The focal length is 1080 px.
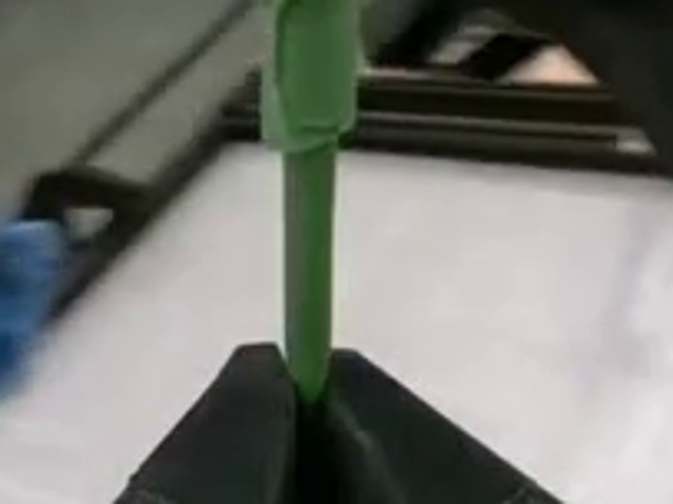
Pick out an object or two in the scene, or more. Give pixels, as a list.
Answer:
- green stem (300,240)

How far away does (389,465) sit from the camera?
0.264ft

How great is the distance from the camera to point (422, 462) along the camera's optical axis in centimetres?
8.1

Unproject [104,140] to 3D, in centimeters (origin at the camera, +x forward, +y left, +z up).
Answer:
(262.9, 58.4, 27.7)

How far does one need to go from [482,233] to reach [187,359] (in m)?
0.183

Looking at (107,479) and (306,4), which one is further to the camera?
(107,479)

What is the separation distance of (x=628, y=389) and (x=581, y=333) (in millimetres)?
45

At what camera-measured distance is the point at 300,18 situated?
3.45 inches

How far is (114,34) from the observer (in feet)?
10.336

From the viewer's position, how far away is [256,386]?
0.095 meters

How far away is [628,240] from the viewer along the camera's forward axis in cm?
60.0

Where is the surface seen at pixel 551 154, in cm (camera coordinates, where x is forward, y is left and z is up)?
(66.8, -12.7, 6.0)

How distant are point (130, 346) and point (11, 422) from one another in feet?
0.261

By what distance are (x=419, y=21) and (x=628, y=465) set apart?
0.864ft

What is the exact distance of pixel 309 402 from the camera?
9.5 centimetres

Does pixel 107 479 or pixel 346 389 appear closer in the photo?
pixel 346 389

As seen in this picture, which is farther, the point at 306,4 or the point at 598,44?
the point at 598,44

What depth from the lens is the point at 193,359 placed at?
1.935ft
